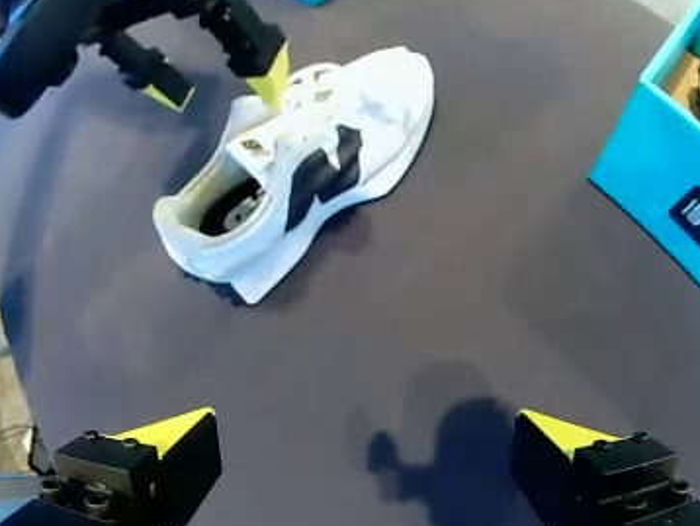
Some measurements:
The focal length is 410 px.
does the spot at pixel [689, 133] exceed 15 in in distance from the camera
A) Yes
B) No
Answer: B
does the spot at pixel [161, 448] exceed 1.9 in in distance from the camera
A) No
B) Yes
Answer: B
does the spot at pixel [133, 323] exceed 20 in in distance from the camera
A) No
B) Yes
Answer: A
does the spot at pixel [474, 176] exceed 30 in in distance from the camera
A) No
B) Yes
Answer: A
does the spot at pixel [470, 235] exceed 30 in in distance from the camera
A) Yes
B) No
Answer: B
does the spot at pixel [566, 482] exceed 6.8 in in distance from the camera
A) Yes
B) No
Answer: B
